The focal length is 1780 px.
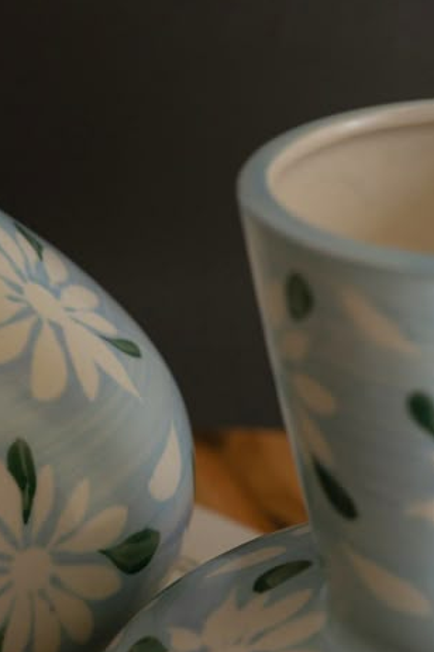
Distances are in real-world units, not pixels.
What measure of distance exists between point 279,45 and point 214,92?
39mm

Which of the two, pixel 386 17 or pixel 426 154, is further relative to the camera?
pixel 386 17

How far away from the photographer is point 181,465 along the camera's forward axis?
0.44m

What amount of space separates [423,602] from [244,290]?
2.00ft

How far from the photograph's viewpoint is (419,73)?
880 mm

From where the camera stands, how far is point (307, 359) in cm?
30

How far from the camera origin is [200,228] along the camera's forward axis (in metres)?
0.91

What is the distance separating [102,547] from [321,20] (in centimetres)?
51

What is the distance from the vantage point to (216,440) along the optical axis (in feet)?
2.26

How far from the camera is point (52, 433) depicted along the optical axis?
0.40 m

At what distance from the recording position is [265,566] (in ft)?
1.18

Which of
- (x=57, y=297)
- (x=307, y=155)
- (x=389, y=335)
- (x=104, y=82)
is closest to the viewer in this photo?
(x=389, y=335)

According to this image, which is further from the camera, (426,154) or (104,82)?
(104,82)

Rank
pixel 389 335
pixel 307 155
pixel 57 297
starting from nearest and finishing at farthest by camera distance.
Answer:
pixel 389 335 → pixel 307 155 → pixel 57 297

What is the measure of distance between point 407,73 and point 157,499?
1.64 ft

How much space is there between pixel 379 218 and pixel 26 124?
1.73ft

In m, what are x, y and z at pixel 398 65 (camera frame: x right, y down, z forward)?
(0.09, -0.13, 0.88)

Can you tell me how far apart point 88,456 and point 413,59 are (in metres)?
0.52

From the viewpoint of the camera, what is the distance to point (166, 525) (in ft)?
1.39

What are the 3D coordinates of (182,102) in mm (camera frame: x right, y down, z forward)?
(-17, -109, 872)

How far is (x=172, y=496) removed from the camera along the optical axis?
43 centimetres

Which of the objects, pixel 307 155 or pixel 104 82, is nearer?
pixel 307 155

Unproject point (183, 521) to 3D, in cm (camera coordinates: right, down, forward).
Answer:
(-1, 5, 44)
